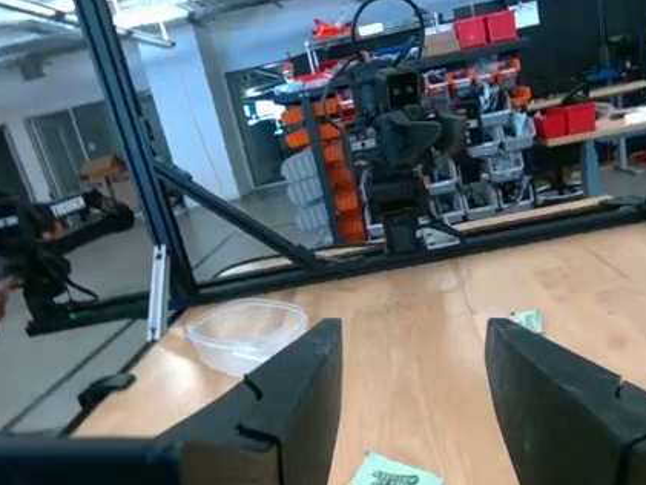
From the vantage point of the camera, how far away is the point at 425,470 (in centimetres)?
33.8

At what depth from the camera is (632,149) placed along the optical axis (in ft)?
11.833

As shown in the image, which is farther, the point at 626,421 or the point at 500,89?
the point at 500,89

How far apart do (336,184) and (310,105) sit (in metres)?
0.434

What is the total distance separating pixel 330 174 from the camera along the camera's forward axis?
269.0 cm

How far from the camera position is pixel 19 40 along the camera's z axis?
184.10 inches

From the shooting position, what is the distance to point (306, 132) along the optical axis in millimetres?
2667

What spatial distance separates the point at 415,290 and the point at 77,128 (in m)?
4.937

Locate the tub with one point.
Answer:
(244, 330)

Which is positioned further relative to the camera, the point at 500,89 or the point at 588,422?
the point at 500,89

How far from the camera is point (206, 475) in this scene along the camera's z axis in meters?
0.039

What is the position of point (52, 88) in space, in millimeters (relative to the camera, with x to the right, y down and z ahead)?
(-2460, -1411, 4781)

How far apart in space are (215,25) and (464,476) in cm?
518.8

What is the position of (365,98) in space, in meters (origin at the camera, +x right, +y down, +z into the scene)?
(0.056, -0.180, 0.628)

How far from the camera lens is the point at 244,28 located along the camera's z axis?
4870 mm

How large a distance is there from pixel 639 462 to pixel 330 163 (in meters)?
2.656

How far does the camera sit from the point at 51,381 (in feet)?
8.861

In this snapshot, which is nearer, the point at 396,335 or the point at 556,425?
the point at 556,425
